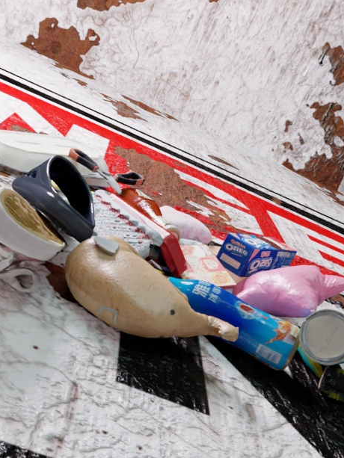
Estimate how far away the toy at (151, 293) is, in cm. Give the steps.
Opposite edges: (92, 236), (228, 340)
Actual size across the line of sight ≈ 20.6 cm
Apparent size = √((228 − 92)² + (340 − 236)²) = 171 px
Focal length ≈ 690 px
Depth = focal length × actual size ÷ apparent size = 690 × 20.6 ÷ 171 = 83.1 cm
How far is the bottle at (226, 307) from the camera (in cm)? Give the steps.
Opposite edges: (169, 281), (296, 344)
Actual size across the line of sight ≈ 19.1 cm
Apparent size = √((296 − 169)² + (344 − 281)²) = 142 px
Depth = focal length × actual size ÷ apparent size = 690 × 19.1 ÷ 142 = 92.8 cm
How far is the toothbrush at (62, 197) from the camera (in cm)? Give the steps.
Opposite edges: (24, 196), (92, 203)
Actual size across the line of sight ≈ 11.4 cm
Apparent size = √((92 − 24)² + (203 − 196)²) = 68 px
Depth = focal length × actual size ÷ apparent size = 690 × 11.4 ÷ 68 = 115.7 cm
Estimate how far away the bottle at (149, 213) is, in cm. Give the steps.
Opposite edges: (121, 189), (179, 231)
Actual size across the line of sight ≈ 11.9 cm
Apparent size = √((179 − 121)² + (231 − 189)²) = 72 px
Depth = focal length × actual size ÷ apparent size = 690 × 11.9 ÷ 72 = 114.0 cm
